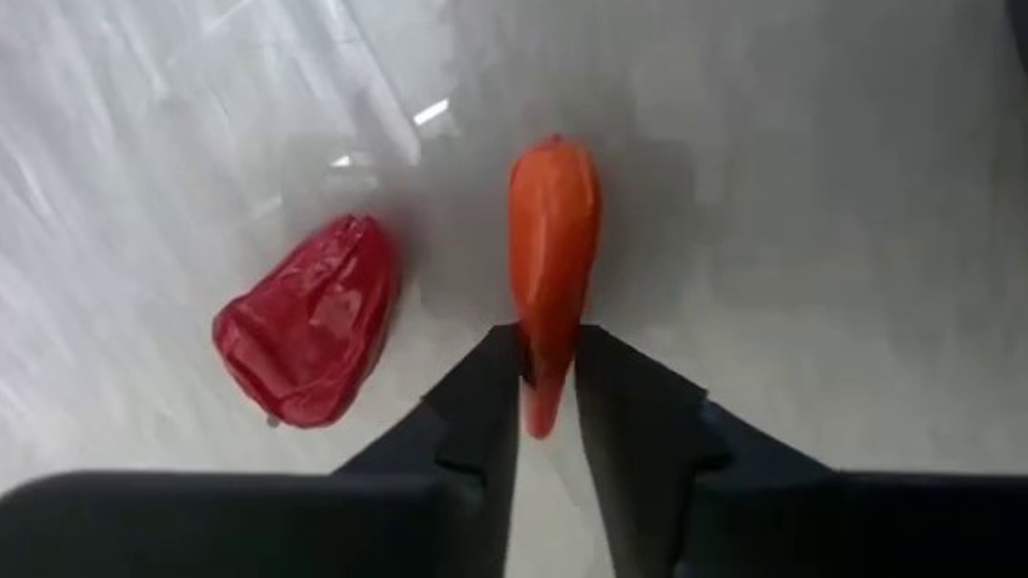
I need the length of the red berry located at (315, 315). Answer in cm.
about 3.5 cm

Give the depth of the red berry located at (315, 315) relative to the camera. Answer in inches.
about 4.0 in

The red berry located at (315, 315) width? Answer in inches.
about 1.0 in

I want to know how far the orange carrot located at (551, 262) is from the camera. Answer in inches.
about 3.8 in

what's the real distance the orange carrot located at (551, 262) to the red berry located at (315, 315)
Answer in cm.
about 4.2 cm

